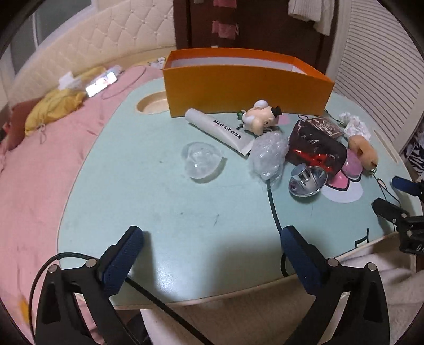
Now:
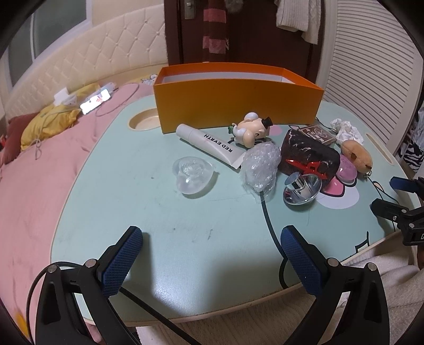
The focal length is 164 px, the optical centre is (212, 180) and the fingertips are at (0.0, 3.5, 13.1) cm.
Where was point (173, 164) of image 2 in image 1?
[182, 149]
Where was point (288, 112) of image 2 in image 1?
[297, 102]
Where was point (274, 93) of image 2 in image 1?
[285, 82]
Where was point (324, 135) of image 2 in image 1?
[332, 127]
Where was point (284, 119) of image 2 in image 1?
[293, 109]
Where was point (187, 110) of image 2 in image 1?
[196, 95]
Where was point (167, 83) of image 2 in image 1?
[176, 68]
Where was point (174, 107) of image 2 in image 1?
[183, 92]
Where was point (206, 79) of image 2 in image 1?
[215, 64]
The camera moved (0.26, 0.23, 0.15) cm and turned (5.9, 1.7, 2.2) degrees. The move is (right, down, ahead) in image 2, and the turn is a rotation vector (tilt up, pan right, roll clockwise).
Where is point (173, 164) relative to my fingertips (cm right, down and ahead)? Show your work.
Match in image 1: (182, 149)
Lens distortion: small
Corrected for the turn = (182, 149) rotated by (-5.9, -1.7, -2.2) degrees = (177, 167)
Disparity in x = 177 - 173 = 4 px, too small to triangulate
Estimated depth: about 15.9 cm
Right of the camera = (x - centre x) * depth / focal length = (173 - 212) * 15.9 / 164 = -3.8 cm
Down from the camera = (y - centre y) * depth / focal length = (164 - 180) * 15.9 / 164 = -1.6 cm
From the fingertips = (right, down, depth) - fingertips = (-3.8, -1.6, 15.9) - (0.0, 3.5, 13.1) = (-3.8, -5.1, 2.8) cm
If I closed now, would that point be between the fingertips? no
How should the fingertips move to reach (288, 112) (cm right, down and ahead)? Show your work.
Match in image 1: (297, 102)
Lens distortion: too large to triangulate
Estimated depth: about 19.4 cm
Right of the camera: about 10.5 cm
Down from the camera: about -9.4 cm
From the fingertips = (right, down, depth) - fingertips = (10.5, -9.4, 19.4) - (0.0, 3.5, 13.1) = (10.5, -12.9, 6.3) cm
If I closed now, would that point be between the fingertips? no
